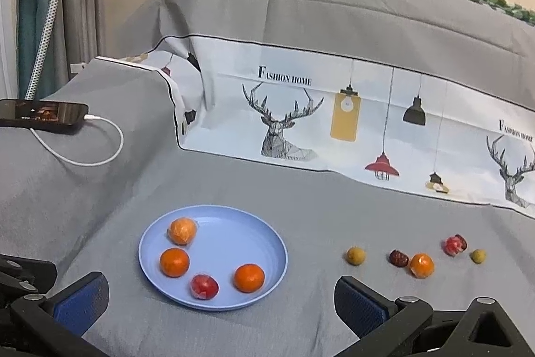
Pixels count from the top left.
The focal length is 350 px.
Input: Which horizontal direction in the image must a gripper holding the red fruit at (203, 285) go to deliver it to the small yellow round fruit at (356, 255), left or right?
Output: Right
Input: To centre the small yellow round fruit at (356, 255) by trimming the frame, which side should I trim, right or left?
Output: Left
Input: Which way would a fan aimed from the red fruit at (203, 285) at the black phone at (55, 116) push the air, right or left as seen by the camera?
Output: Left
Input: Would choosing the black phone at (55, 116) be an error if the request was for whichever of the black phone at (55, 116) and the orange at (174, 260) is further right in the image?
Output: Yes
